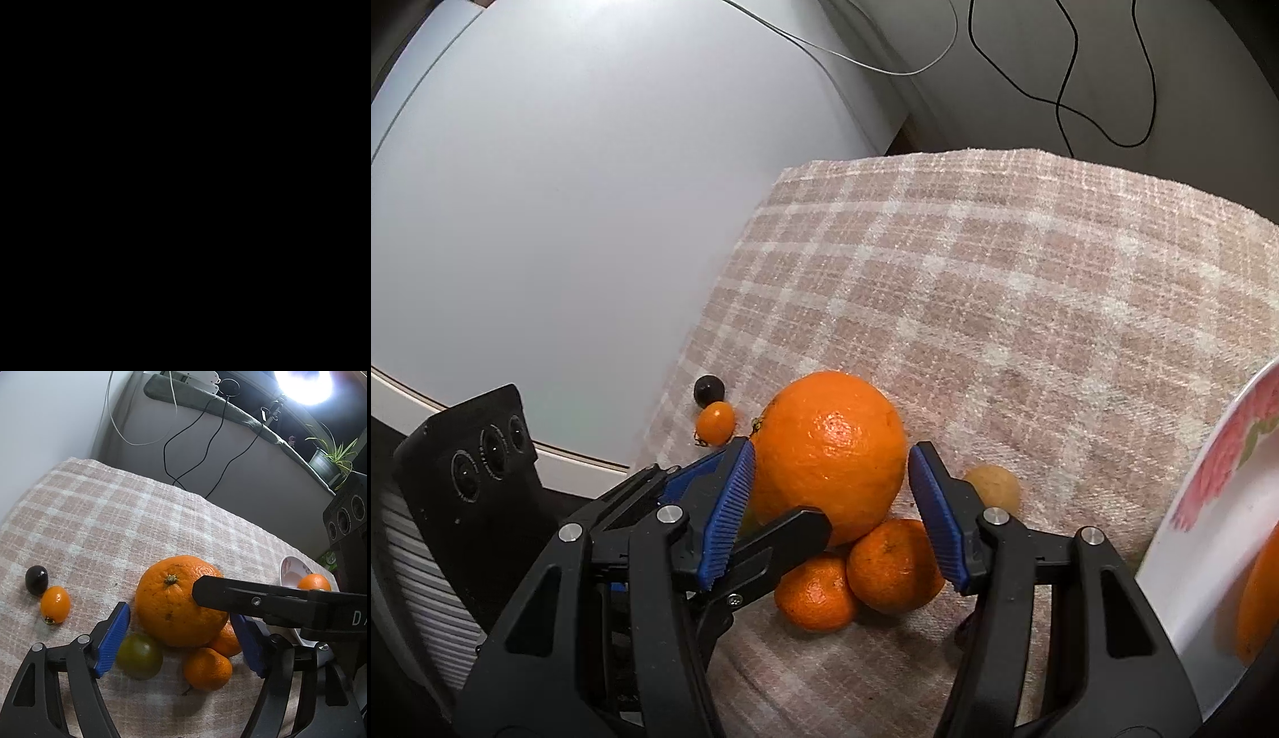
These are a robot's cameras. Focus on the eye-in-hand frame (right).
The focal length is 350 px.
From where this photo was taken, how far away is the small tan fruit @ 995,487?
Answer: 10.2 cm.
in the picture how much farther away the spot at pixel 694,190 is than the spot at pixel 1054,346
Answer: 16.0 cm.
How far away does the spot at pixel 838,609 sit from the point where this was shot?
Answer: 11.1 cm.
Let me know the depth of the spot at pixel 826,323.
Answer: 20.3 cm.
